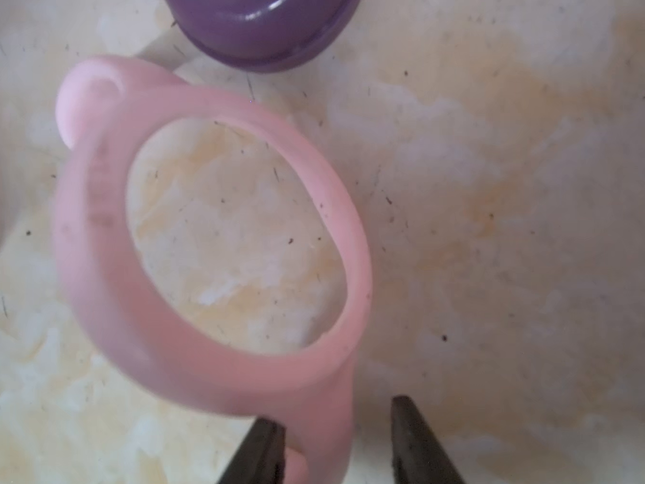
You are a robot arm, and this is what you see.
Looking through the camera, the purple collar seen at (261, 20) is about 9.0 cm away.
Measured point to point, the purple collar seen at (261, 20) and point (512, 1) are 7.2 cm apart.
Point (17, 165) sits 13.7 cm from the camera.
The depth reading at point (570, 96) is 8.8 cm.
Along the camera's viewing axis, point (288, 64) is 10.3 cm out.
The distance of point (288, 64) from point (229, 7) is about 2.1 cm.
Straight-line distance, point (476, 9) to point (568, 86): 3.4 cm.
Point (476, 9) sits 9.3 cm from the camera.
